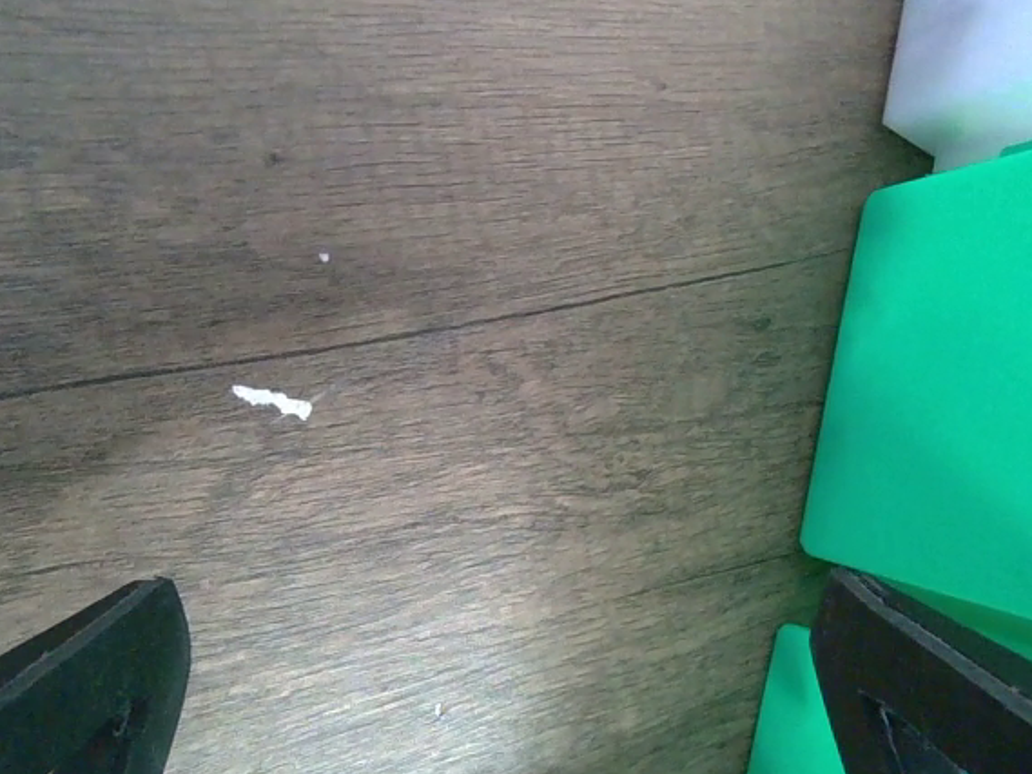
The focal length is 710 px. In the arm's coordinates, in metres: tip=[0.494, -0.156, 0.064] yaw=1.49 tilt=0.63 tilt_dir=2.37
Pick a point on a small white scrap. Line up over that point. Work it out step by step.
Small white scrap: pixel (258, 396)
Spot straight below the gripper: (391, 544)
Offset right in the image ≈ -0.026 m
Offset up in the image ≈ 0.030 m
Image right, in the arm's axes = (cos(yaw), sin(yaw)) = (cos(1.49), sin(1.49)) = (0.081, 0.997)
Image up, in the arm's axes = (-sin(yaw), cos(yaw)) = (-0.997, 0.081)
Move = offset right × image right + offset up × image up = -0.026 × (0.081, 0.997) + 0.030 × (-0.997, 0.081) = (-0.032, -0.023) m
Goal = tip + move = (0.494, -0.156) + (-0.032, -0.023) = (0.462, -0.179) m
Length of the move = √((-0.032)² + (-0.023)²) = 0.039 m
Lined up to begin with (within 0.02 m)? 0.039 ≥ 0.02, so no
